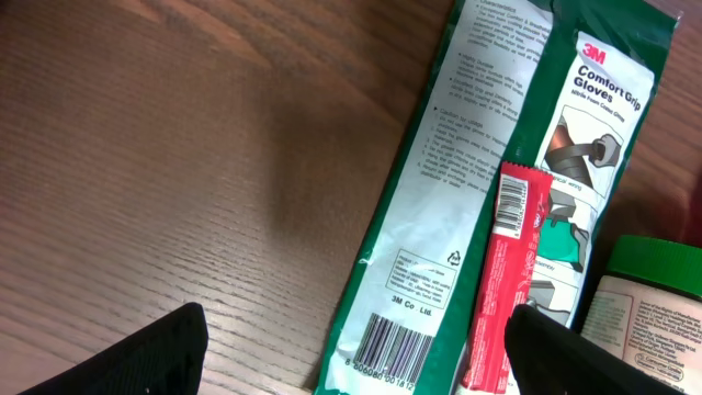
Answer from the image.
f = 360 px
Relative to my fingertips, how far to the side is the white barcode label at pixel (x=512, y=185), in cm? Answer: Right: 8.7 cm.
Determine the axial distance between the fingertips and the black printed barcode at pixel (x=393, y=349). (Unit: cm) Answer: About 6.5 cm.
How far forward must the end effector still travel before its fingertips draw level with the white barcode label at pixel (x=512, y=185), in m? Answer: About 0.107 m.
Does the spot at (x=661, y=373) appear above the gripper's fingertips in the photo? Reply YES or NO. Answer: NO.
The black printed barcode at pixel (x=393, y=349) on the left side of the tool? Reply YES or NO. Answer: NO.
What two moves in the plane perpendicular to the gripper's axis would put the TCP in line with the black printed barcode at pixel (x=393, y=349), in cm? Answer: Right: 2.2 cm, down: 8.5 cm.
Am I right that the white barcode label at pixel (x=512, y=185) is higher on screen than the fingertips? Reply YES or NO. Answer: YES.
